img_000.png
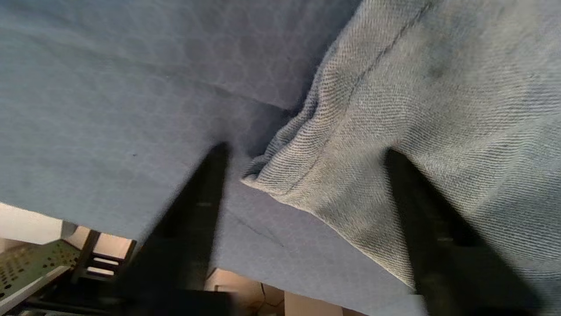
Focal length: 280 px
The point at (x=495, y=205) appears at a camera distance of 13.1 centimetres.
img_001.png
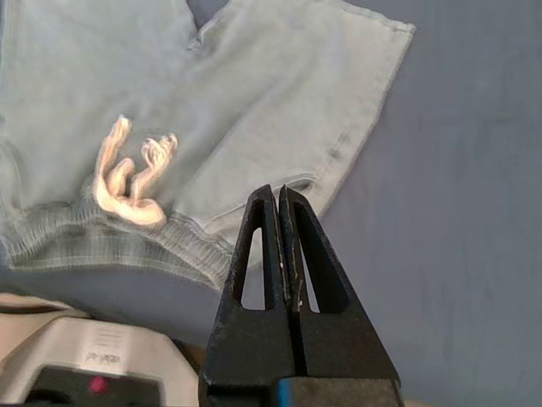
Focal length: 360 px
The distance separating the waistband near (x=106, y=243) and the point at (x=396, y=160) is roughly 36.5 centimetres.
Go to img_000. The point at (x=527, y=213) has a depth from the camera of 13.1 centimetres.
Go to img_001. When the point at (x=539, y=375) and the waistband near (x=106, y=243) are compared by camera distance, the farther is the waistband near (x=106, y=243).
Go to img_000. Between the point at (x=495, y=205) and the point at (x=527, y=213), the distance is 1.6 centimetres.
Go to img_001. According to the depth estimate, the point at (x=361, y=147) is 45.0 centimetres from the camera.
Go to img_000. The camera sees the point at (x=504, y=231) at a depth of 13.4 centimetres.
